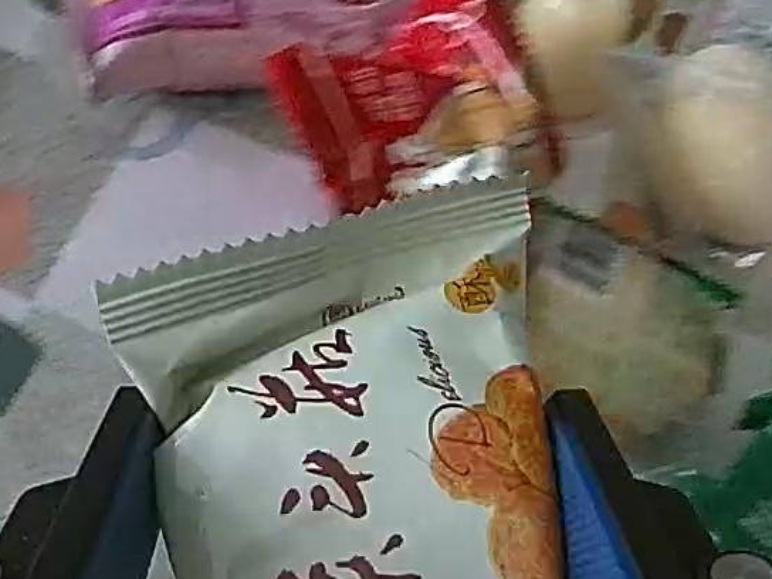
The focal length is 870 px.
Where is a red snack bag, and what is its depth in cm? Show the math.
Pixel: (400, 117)
Edge pixels: (301, 141), (522, 49)
Size in pixels = √((522 - 301)² + (141 - 49)²) = 239 px
Physical size ≈ 5.4 cm
Distance = focal length · physical size / size in pixels = 870 · 5.4 / 239 = 19.7 cm
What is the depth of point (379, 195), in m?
0.191
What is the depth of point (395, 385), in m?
0.111
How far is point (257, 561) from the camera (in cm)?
10.0
